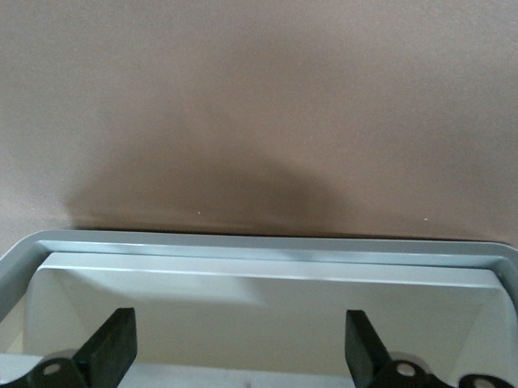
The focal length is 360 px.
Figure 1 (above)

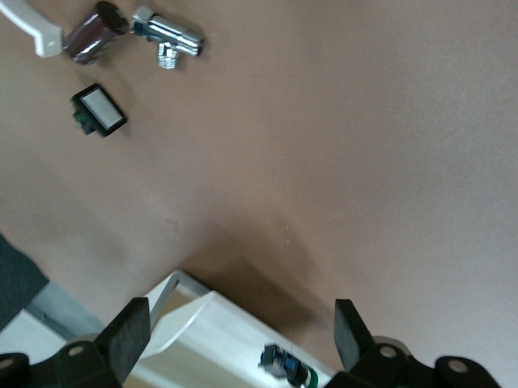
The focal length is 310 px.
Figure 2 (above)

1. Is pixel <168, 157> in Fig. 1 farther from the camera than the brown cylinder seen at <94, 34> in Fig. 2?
no
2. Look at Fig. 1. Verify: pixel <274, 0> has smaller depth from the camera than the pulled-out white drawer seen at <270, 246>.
yes
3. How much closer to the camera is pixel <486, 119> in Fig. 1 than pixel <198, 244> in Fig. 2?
32.0 cm
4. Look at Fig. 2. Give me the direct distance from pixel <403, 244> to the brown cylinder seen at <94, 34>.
36.9 cm
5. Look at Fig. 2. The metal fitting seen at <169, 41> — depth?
26.1 cm
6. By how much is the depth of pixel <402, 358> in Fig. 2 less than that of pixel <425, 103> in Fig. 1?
5.1 cm
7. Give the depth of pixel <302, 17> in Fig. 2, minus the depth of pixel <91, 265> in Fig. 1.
3.7 cm
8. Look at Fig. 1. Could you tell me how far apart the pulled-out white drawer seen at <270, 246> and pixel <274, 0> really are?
11.8 cm
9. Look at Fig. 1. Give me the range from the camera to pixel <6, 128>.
19.1 cm
